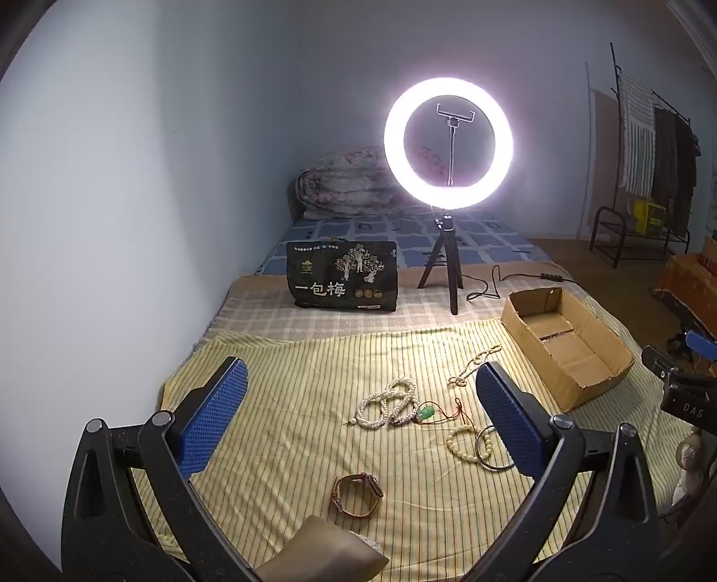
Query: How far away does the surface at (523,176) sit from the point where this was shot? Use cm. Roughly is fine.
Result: The depth is 164 cm.
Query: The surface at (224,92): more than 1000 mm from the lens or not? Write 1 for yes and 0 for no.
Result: 0
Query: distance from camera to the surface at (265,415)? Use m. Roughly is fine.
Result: Its depth is about 0.36 m.
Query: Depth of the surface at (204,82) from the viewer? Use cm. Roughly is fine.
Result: Around 46 cm.
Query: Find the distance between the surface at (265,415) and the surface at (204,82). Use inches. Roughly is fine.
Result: ~29 in
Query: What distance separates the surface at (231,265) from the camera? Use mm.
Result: 692 mm, roughly.
